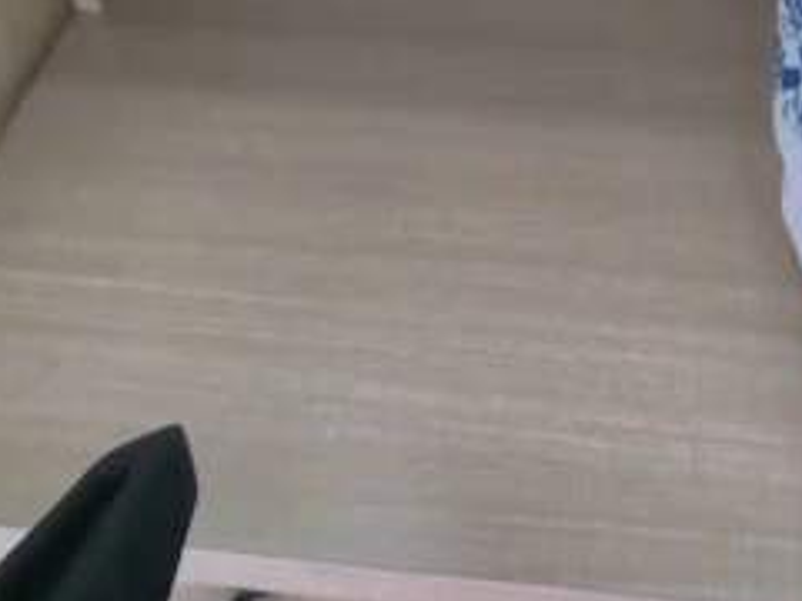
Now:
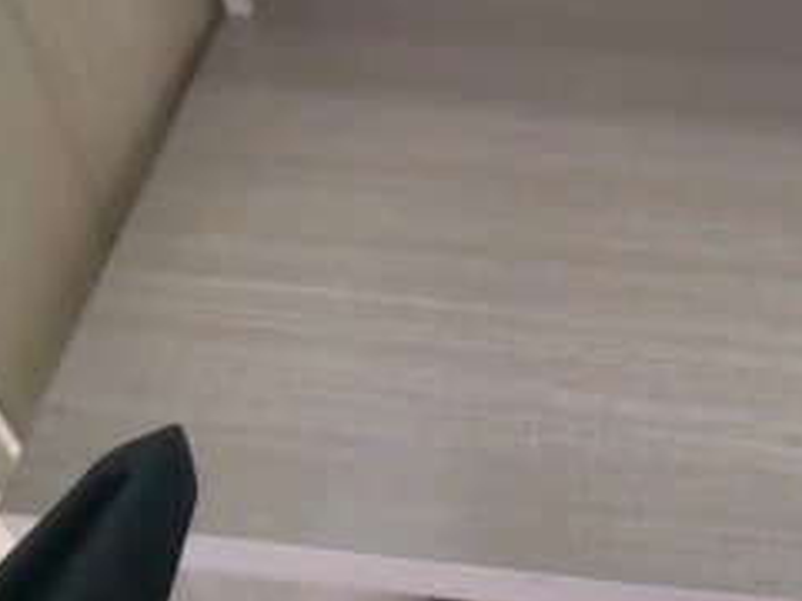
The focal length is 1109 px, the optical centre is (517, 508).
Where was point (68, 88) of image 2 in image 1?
out of view
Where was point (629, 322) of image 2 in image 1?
[441, 314]
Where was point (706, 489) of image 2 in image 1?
[497, 478]
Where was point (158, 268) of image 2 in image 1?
out of view
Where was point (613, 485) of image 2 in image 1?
[404, 475]
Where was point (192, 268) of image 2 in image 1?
[13, 263]
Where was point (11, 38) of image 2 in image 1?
out of view
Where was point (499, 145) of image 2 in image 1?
[333, 139]
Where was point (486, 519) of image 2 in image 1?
[274, 509]
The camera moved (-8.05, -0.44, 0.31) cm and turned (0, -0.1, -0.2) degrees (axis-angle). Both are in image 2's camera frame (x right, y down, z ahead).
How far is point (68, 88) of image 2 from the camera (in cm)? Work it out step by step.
Match in image 1: out of view, so can't triangulate
Estimated depth ≈ 47.6 cm
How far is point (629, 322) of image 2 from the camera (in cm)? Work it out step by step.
Match in image 1: (441, 314)
Lens distortion: small
Corrected for the turn = (441, 314) rotated by (0, 0.1, 0.2) degrees = (444, 314)
Shift in x = 444 - 629 = -185 px
Pixels from centre = 444 - 517 = -73 px
Depth = (focal length × move right - pixels from centre × move ahead) / shift = (1109 × (-8.05) - (-73) × 0.31) / (-185) = (-8927.45 - (-22.63)) / (-185) = -8904.82 / (-185) = 48.1 cm
